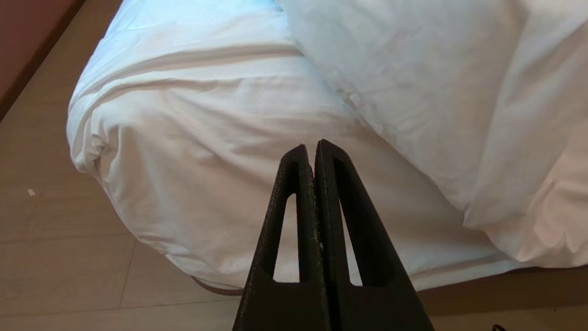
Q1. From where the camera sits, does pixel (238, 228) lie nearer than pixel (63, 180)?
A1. yes

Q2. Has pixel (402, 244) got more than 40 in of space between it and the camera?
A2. no

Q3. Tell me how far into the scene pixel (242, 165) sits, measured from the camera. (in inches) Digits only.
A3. 17

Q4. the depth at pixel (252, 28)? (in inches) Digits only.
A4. 18

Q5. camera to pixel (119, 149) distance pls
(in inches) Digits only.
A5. 17

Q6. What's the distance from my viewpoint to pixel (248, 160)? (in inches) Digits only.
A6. 17

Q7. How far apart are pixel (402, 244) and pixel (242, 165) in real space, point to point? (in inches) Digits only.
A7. 9

